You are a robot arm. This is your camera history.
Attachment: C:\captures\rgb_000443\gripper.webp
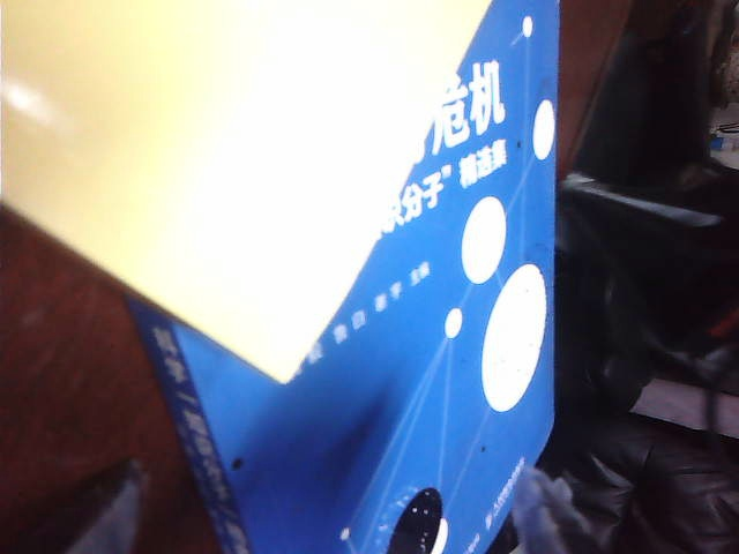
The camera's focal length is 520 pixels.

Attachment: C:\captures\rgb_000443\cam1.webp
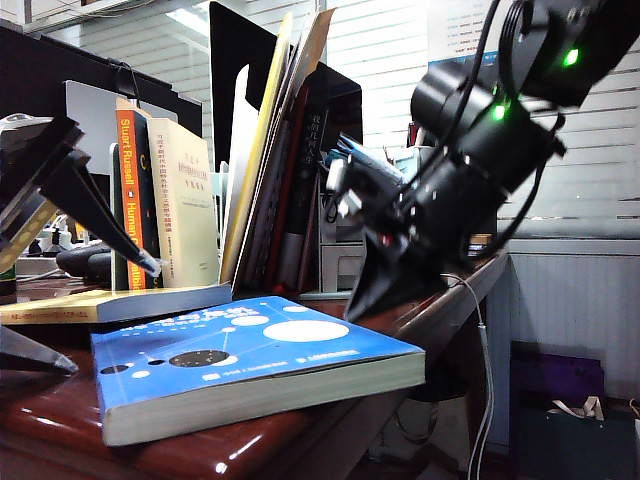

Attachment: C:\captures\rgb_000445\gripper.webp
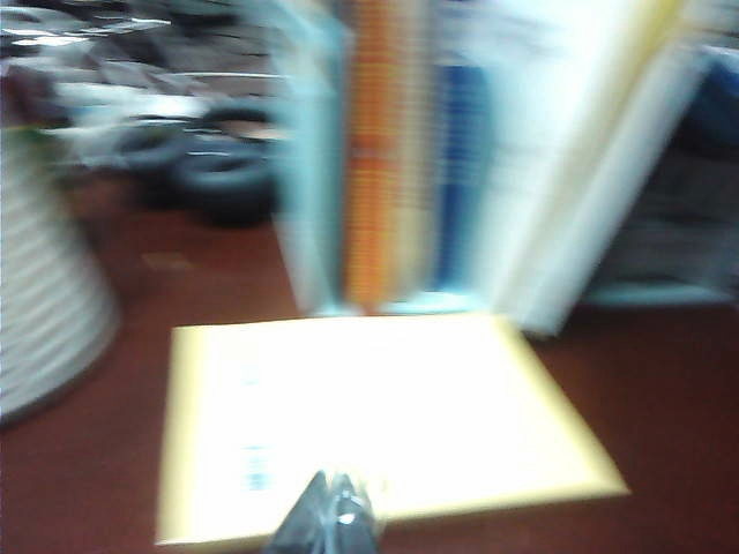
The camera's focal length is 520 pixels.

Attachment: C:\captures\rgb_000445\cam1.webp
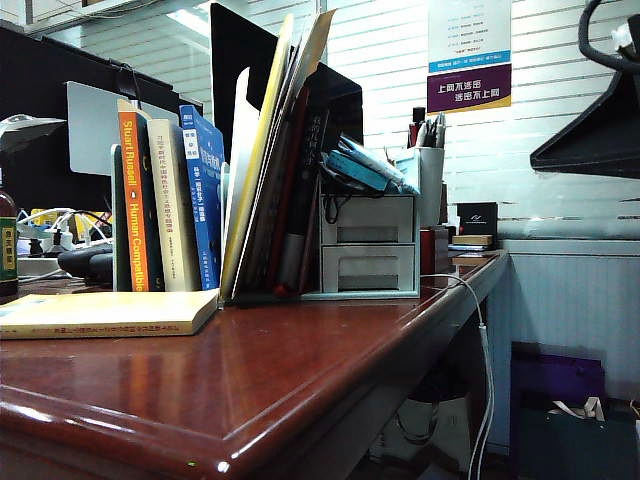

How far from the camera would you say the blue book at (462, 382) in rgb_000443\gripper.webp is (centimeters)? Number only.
16.9
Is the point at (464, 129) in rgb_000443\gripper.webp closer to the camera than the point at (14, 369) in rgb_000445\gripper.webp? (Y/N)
Y.
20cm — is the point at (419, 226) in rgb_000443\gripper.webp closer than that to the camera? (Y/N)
Y.
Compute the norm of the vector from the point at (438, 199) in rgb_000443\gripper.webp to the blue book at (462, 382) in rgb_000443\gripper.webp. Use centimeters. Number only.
6.4
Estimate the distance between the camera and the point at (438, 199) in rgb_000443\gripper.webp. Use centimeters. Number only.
13.8
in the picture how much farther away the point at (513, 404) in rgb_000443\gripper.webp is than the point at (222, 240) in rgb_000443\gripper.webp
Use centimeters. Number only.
13.6
